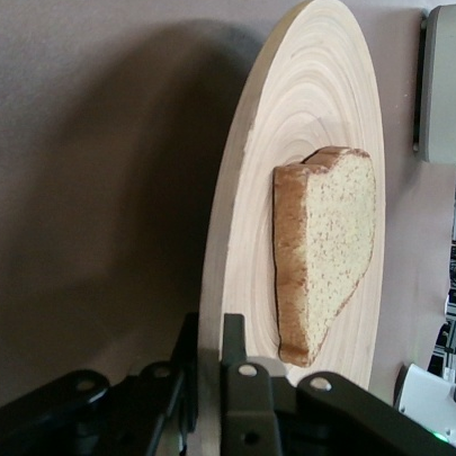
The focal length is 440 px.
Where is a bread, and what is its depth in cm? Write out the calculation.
Position in the image: (323, 196)
Edges: (324, 148), (324, 339)
Size in pixels = 339 - 148 = 191 px
Real size ≈ 11.3 cm
Distance from the camera = focal length · real size / size in pixels = 440 · 11.3 / 191 = 26.0 cm
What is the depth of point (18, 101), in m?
0.14
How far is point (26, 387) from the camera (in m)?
0.16
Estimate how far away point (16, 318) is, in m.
0.15
